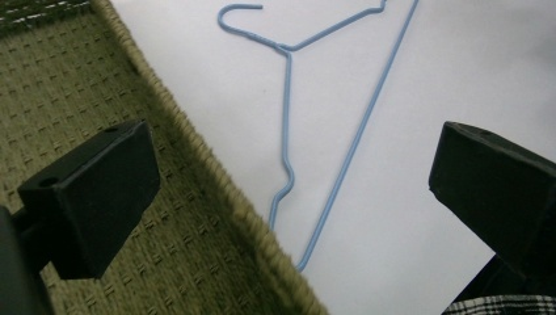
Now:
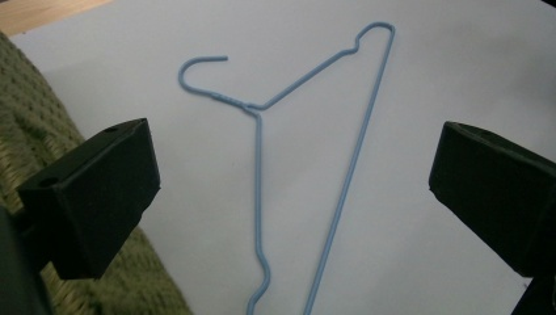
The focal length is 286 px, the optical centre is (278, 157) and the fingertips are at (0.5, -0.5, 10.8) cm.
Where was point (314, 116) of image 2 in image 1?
[339, 59]
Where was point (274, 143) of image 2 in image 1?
[302, 78]
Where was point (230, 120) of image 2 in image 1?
[263, 56]
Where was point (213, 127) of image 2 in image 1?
[247, 60]
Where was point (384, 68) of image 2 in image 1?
[407, 27]
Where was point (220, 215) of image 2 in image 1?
[251, 129]
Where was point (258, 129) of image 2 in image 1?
[288, 66]
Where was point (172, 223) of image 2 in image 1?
[208, 131]
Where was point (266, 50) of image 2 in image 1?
[299, 3]
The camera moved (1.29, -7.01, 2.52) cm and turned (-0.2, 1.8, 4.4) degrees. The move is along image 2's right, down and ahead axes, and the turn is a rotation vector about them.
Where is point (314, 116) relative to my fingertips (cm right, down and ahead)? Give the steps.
In image 1: (339, 59)
Lens distortion: small
Corrected for the turn = (339, 59) rotated by (0.2, -1.8, -4.4) degrees = (322, 54)
Disparity in y = 54 − 116 = -62 px
Pixels from centre = 54 − 157 = -103 px
Depth = (focal length × move down − pixels from centre × move ahead) ÷ disparity = (286 × (-7.01) − (-103) × 2.52) ÷ (-62) = (-2004.86 − (-259.56)) ÷ (-62) = -1745.3 ÷ (-62) = 28.1 cm
Right of the camera = (x − centre x) × depth ÷ focal length = (314 − 278) × 28.1 ÷ 286 = 3.5 cm
Down from the camera = (y − centre y) × depth ÷ focal length = (116 − 157) × 28.1 ÷ 286 = -4.0 cm
From the fingertips = (right, down, depth) − fingertips = (3.5, -4.0, 28.1) − (0.5, -0.5, 10.8) = (3.0, -3.5, 17.3) cm
Would the fingertips close on that exact spot? no
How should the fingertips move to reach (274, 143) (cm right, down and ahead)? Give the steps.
In image 1: (302, 78)
Lens distortion: small
Corrected for the turn = (302, 78) rotated by (0.2, -1.8, -4.4) degrees = (287, 76)
Disparity in y = 76 − 143 = -67 px
Pixels from centre = 76 − 157 = -81 px
Depth = (focal length × move down − pixels from centre × move ahead) ÷ disparity = (286 × (-7.01) − (-81) × 2.52) ÷ (-67) = (-2004.86 − (-204.12)) ÷ (-67) = -1800.74 ÷ (-67) = 26.9 cm
Right of the camera = (x − centre x) × depth ÷ focal length = (274 − 278) × 26.9 ÷ 286 = -0.4 cm
Down from the camera = (y − centre y) × depth ÷ focal length = (143 − 157) × 26.9 ÷ 286 = -1.3 cm
From the fingertips = (right, down, depth) − fingertips = (-0.4, -1.3, 26.9) − (0.5, -0.5, 10.8) = (-0.9, -0.8, 16.1) cm
Would the fingertips close on that exact spot? no
